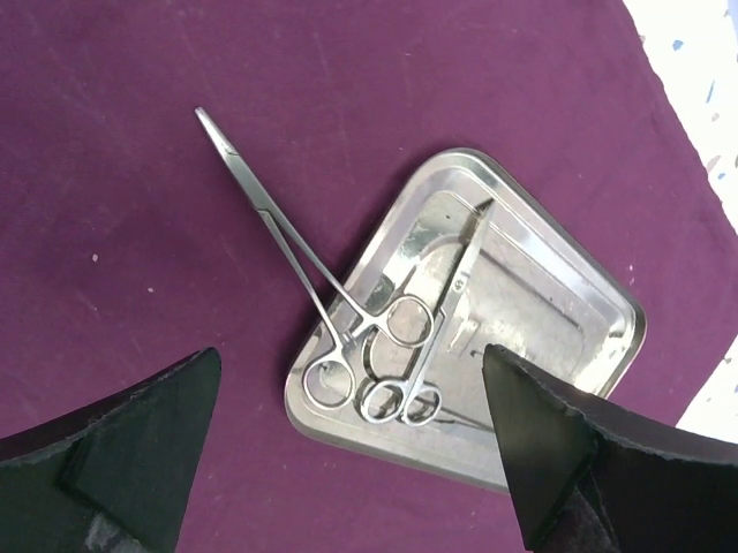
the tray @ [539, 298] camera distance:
0.28 m
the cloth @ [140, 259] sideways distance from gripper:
0.08 m to the left
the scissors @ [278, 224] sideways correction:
0.03 m to the left
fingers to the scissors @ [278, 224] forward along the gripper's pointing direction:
0.07 m
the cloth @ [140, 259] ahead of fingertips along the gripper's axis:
0.04 m
